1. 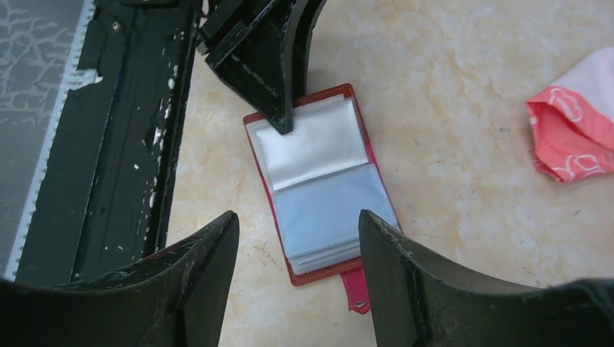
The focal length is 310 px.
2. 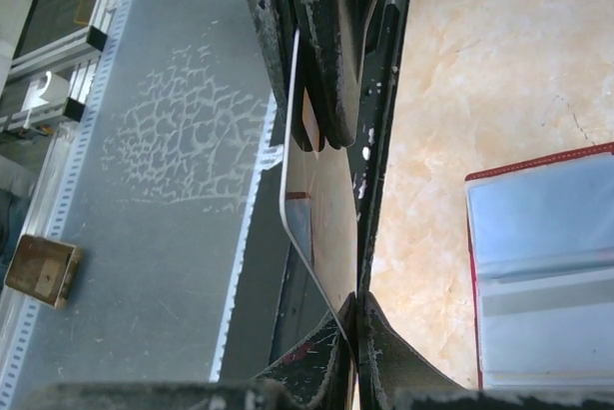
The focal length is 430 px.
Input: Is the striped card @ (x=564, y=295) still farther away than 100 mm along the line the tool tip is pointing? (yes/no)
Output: no
